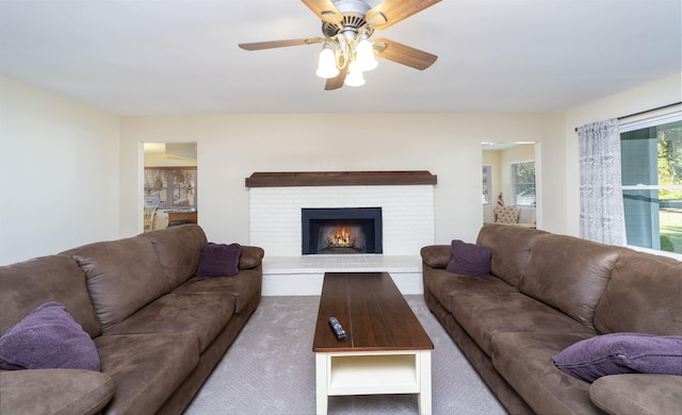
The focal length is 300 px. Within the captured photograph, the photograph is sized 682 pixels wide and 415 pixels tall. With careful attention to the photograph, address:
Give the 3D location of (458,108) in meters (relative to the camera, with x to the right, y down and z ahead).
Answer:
(1.62, -1.37, 4.11)

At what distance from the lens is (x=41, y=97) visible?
3.34 metres

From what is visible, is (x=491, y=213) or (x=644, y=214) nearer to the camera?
(x=644, y=214)

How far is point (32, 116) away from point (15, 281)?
9.69 ft

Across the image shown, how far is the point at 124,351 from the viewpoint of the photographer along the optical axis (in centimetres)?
144

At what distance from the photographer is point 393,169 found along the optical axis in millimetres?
4469

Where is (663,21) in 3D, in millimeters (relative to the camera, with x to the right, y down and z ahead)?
(2247, -1296, 2080)

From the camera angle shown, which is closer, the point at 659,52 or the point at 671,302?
the point at 671,302

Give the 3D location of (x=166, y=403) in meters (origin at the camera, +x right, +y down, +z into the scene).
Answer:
(-0.84, 0.94, 1.43)

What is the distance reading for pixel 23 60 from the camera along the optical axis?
8.60 ft

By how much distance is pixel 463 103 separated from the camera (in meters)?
3.92

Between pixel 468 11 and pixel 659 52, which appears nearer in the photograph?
pixel 468 11

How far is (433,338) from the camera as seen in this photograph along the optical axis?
246cm

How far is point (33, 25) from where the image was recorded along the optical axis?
2078 millimetres

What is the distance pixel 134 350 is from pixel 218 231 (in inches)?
125

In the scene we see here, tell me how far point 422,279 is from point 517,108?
108 inches

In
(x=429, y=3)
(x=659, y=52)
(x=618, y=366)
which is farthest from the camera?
(x=659, y=52)

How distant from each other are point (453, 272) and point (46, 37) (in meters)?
3.85

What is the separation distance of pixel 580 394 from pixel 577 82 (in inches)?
132

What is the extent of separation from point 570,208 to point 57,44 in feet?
19.7

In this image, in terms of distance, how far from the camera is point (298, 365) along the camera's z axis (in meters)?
2.08

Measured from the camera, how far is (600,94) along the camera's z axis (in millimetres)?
3600

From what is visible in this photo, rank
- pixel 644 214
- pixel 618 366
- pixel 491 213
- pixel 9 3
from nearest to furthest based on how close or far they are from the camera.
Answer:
pixel 618 366, pixel 9 3, pixel 644 214, pixel 491 213
